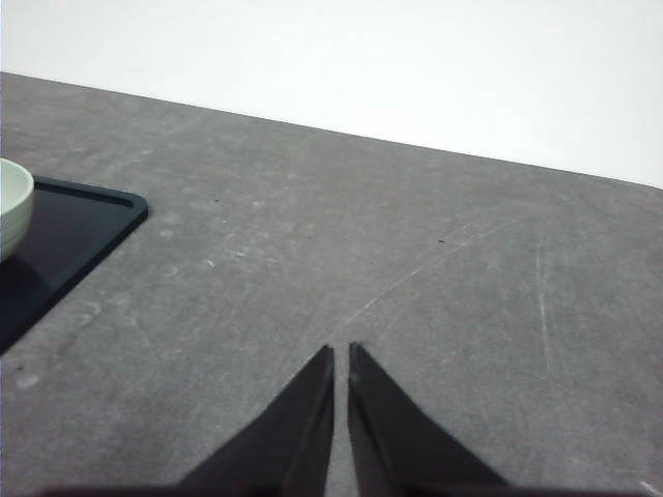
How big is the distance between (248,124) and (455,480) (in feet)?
2.211

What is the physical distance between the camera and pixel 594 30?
2.010ft

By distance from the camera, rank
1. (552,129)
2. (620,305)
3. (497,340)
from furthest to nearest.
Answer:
1. (552,129)
2. (620,305)
3. (497,340)

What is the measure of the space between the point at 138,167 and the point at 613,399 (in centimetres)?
48.0

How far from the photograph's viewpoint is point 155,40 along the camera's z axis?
2.243 feet

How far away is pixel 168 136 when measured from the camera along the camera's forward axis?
0.598 metres

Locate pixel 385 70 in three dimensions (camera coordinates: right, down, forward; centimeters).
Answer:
(6.5, -25.1, 66.7)

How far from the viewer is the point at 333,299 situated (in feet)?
1.173

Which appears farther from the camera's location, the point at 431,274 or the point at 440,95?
the point at 440,95

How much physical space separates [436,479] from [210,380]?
0.230 metres

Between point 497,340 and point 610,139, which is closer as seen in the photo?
point 497,340

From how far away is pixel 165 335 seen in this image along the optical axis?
299 millimetres

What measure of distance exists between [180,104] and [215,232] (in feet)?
1.284

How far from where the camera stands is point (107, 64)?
27.89 inches

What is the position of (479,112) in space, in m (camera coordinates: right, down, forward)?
(0.201, -0.195, 0.681)

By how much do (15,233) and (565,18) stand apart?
25.75 inches

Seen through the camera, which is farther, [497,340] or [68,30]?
[68,30]

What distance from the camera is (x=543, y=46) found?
629mm

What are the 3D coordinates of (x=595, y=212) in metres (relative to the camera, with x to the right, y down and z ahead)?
(0.319, -0.043, 0.589)

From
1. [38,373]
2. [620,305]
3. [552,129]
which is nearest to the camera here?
[38,373]

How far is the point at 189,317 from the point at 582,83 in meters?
0.609

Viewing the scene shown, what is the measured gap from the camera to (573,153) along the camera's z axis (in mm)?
695

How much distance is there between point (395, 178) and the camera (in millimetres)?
589
